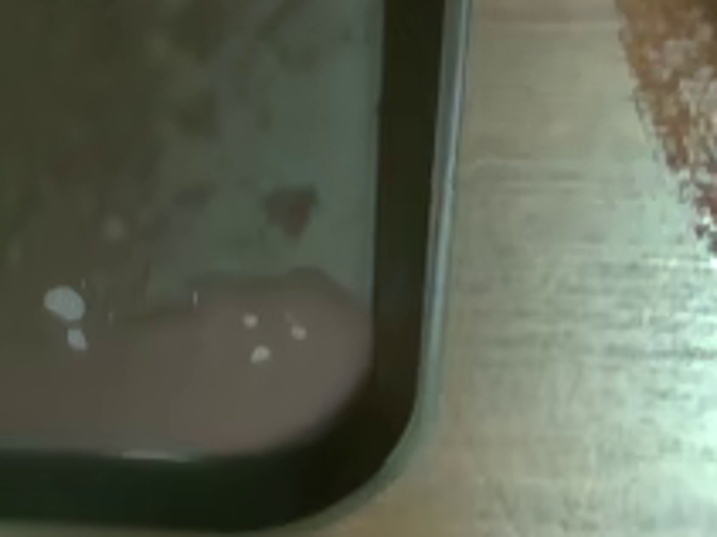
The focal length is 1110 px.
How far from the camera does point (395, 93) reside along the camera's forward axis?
0.203 metres

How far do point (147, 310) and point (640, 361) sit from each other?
0.332 ft

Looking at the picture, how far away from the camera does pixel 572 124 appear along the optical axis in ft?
0.685

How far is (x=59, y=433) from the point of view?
24.8cm

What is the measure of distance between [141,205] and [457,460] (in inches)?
3.57

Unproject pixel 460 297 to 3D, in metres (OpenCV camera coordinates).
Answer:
(0.019, 0.005, 0.228)

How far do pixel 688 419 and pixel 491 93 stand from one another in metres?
0.086

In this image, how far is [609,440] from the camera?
24.7 cm

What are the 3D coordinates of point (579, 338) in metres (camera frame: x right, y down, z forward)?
(0.043, 0.014, 0.234)

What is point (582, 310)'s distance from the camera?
0.230 m

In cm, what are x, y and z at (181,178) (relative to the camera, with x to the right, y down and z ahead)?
(-3.5, -1.8, 21.3)

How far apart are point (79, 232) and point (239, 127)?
41mm

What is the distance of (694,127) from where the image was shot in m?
0.209

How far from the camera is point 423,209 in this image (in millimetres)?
215

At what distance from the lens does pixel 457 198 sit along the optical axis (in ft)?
0.711

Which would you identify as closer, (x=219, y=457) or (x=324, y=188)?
(x=324, y=188)

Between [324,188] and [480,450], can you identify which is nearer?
[324,188]

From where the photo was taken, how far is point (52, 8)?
19.5 centimetres

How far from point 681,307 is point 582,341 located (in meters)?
0.020
